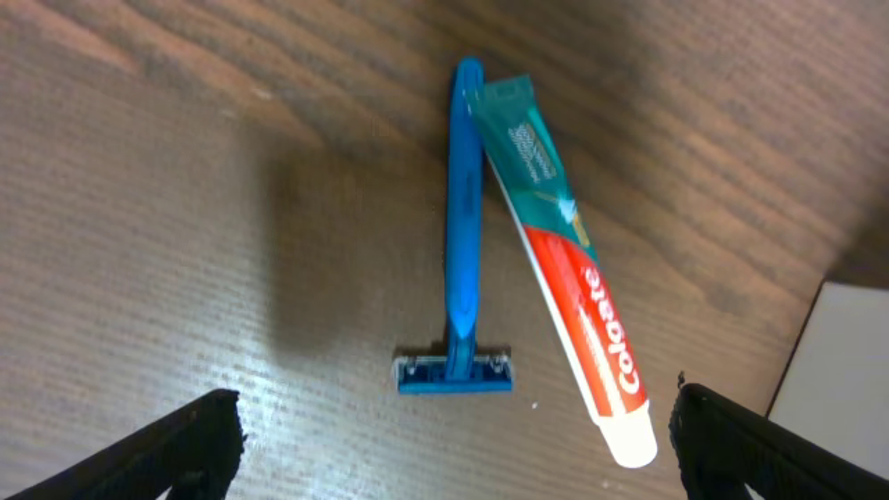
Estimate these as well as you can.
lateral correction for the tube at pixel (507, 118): Right.
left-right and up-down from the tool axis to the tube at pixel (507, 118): 0.02m right / 0.05m up.
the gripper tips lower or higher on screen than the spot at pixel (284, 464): Higher.
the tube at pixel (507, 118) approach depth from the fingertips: 0.09m.
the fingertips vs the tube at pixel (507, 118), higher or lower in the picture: Lower.
